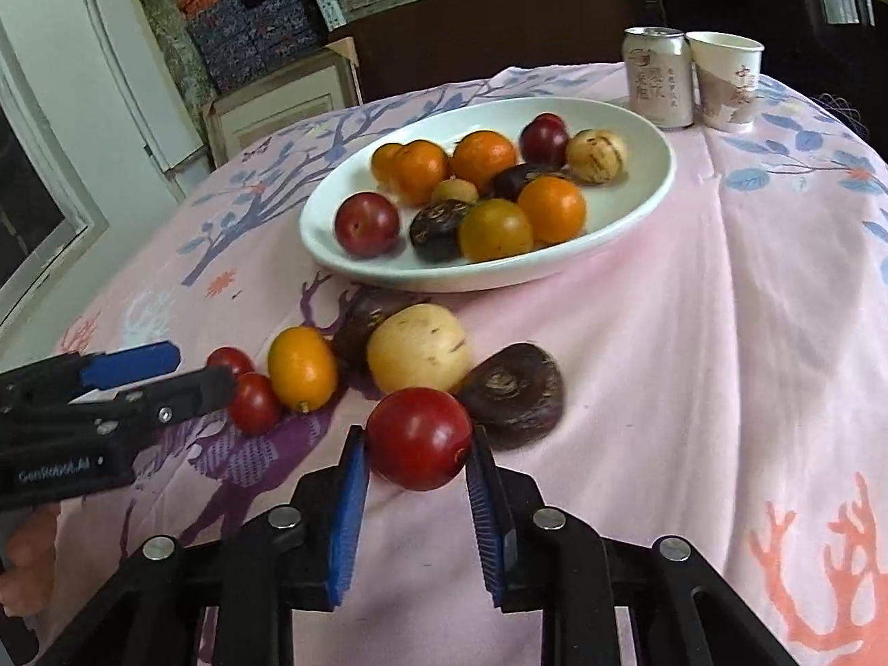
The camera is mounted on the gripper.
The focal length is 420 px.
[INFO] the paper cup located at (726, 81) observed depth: 9.1 inches.
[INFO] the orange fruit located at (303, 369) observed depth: 7.3 inches.
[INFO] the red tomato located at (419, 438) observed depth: 4.2 inches.
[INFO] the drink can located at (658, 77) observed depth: 10.4 inches.
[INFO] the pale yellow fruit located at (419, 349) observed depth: 6.4 inches.
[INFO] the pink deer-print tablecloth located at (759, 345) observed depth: 5.5 inches.
